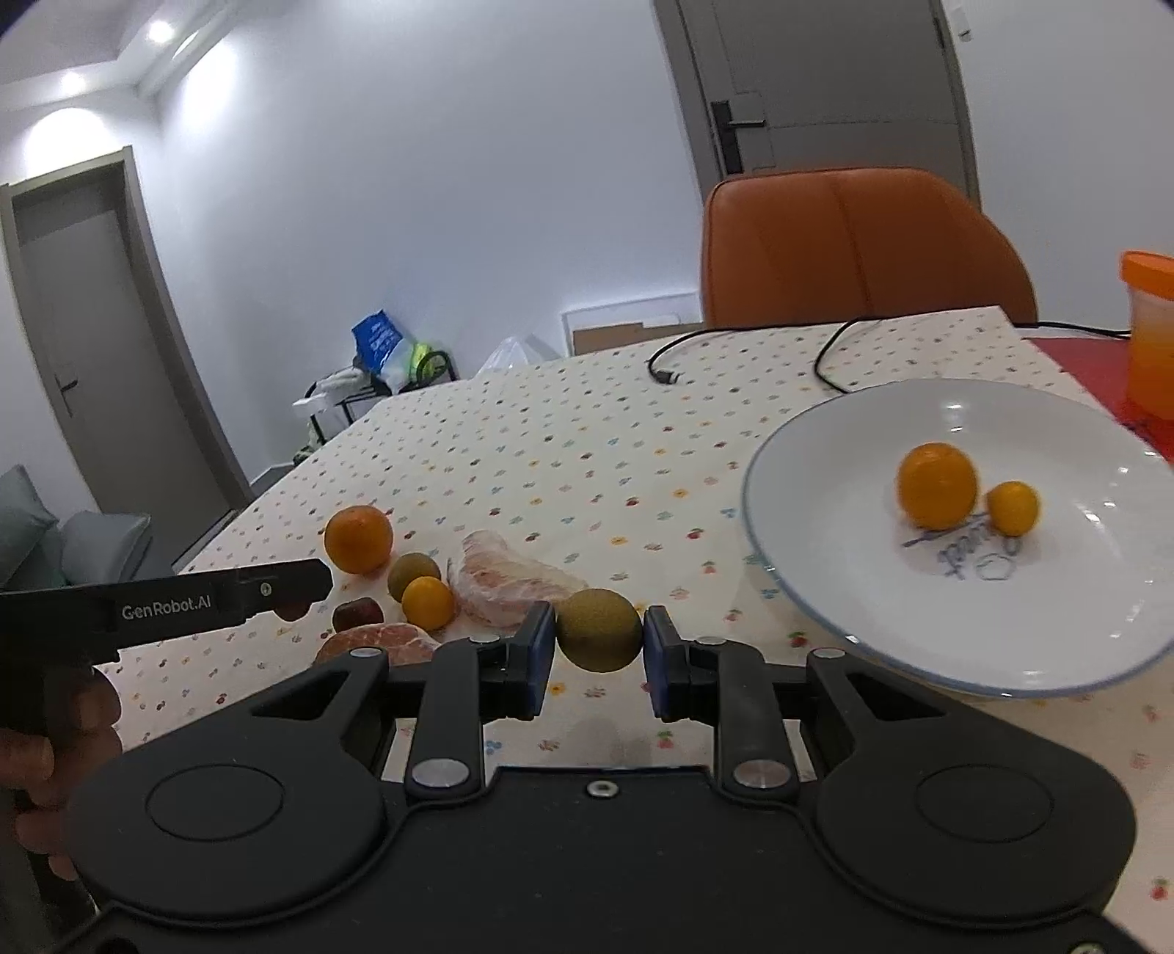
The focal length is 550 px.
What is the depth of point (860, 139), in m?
1.24
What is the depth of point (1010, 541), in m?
0.19
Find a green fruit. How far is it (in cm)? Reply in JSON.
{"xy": [598, 628], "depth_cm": 12.9}
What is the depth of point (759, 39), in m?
1.15
